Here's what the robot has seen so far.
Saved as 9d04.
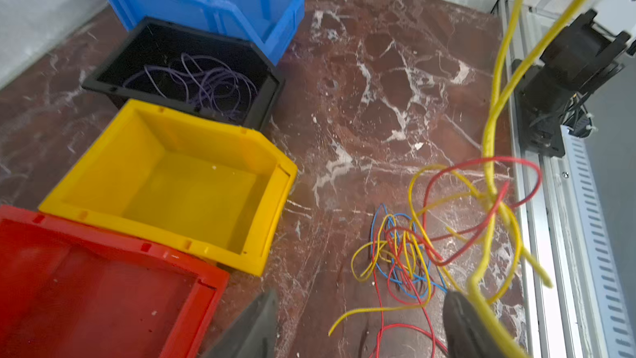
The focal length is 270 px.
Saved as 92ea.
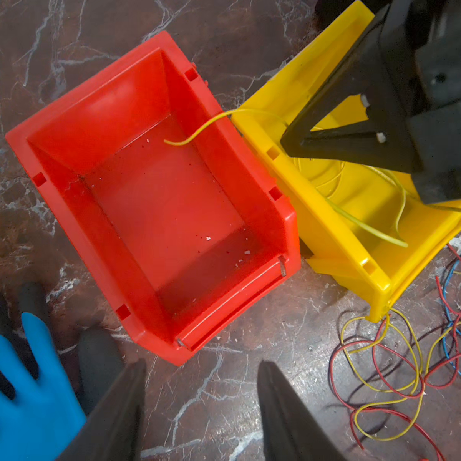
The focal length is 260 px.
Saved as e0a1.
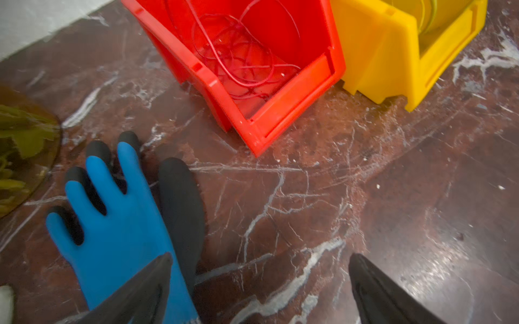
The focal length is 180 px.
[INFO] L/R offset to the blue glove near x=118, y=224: Left: 0.115 m.
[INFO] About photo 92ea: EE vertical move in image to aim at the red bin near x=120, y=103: Up.
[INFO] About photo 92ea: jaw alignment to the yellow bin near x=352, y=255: Right: 0.094 m; up: 0.002 m.
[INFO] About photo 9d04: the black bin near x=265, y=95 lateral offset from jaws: Left: 0.126 m.
